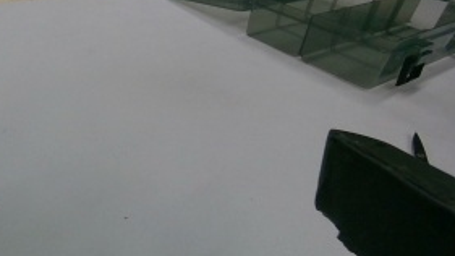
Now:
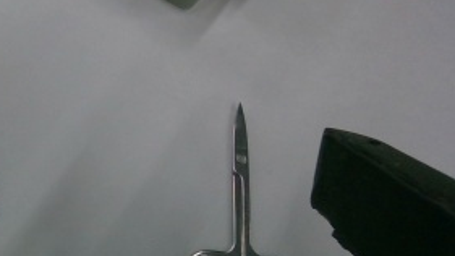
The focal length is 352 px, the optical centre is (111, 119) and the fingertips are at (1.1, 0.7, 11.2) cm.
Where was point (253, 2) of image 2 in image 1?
[417, 96]
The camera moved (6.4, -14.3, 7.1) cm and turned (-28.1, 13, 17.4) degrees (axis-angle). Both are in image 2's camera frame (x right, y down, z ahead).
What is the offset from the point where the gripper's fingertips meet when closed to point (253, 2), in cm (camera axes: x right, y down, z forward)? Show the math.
Match in image 1: (417, 96)
Lens distortion: small
With the camera's turn undone = (417, 96) rotated by (28.1, -13, -17.4) degrees = (300, -169)
Disparity in y = -169 - 2 = -171 px
Pixels from centre = -169 - 119 = -288 px
Depth = (focal length · move down - pixels from centre · move ahead) / disparity = (352 · (-14.3) - (-288) · 7.1) / (-171) = (-5033.6 - (-2044.8)) / (-171) = -2988.8 / (-171) = 17.5 cm
Right of the camera = (x - centre x) · depth / focal length = (253 - 111) · 17.5 / 352 = 7.1 cm
Down from the camera = (y - centre y) · depth / focal length = (2 - 119) · 17.5 / 352 = -5.8 cm
Offset = (right, down, depth) - fingertips = (7.1, -5.8, 17.5) - (1.1, 0.7, 11.2) = (6.0, -6.5, 6.3) cm
Would the fingertips close on that exact spot? no
